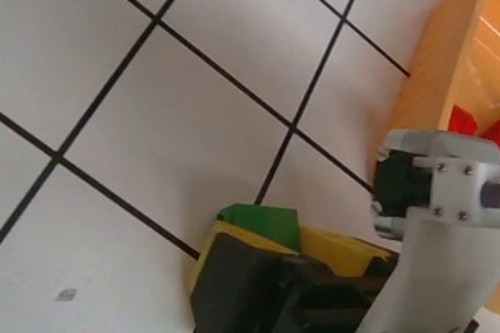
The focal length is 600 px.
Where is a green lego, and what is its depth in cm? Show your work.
Pixel: (262, 225)
Edge pixels: (233, 204), (300, 233)
Span in the image = √((300 − 233)² + (233 − 204)²) = 73 px
Actual span ≈ 3.8 cm
Depth = focal length × actual span ÷ span in the image = 600 × 3.8 ÷ 73 = 31.2 cm
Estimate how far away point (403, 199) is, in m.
0.20
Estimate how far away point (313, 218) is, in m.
0.34
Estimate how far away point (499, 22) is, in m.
0.46
